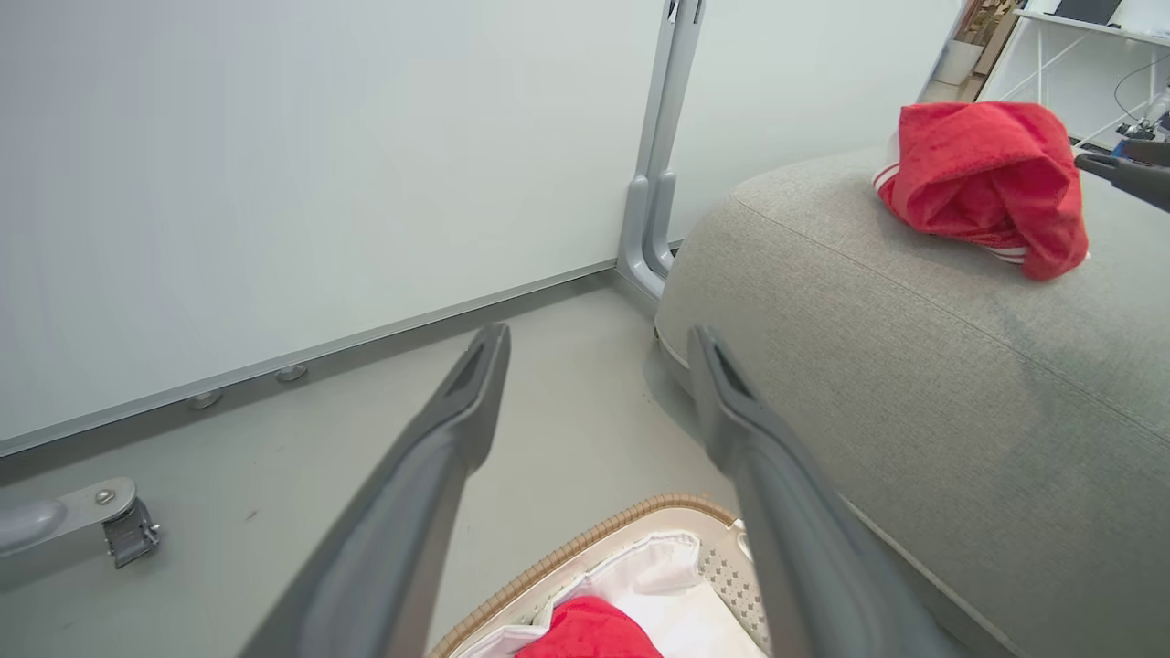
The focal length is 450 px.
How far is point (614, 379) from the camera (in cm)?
65.1
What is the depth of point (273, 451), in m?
0.487
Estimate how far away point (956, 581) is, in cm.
35.4
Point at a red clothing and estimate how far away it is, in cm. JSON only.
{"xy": [976, 184], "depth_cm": 34.2}
